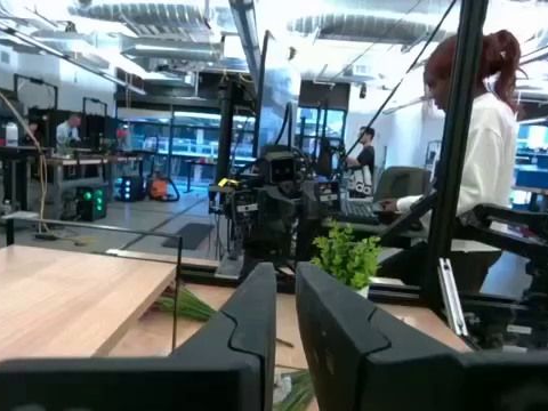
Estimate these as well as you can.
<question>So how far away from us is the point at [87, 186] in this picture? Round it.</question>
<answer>479 cm</answer>
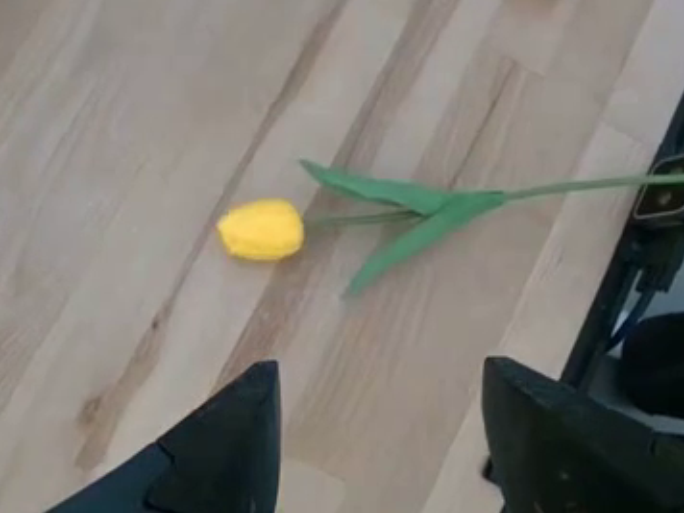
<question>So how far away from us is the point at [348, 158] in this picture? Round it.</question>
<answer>38 cm</answer>
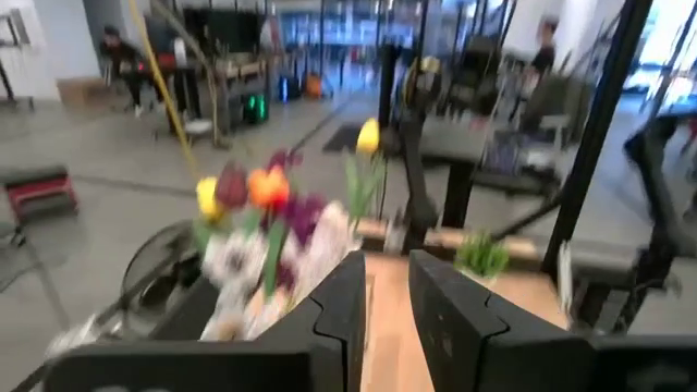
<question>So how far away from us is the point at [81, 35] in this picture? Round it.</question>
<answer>555 cm</answer>
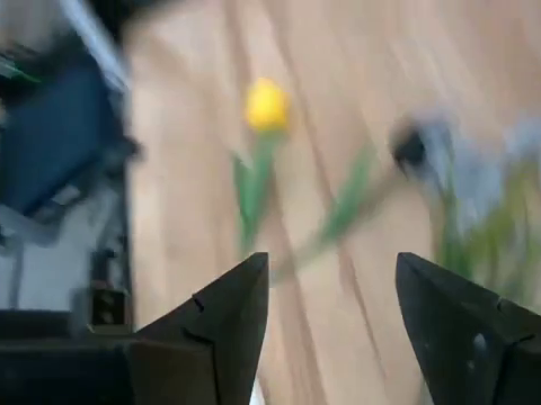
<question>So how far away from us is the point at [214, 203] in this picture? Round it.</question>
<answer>37 cm</answer>
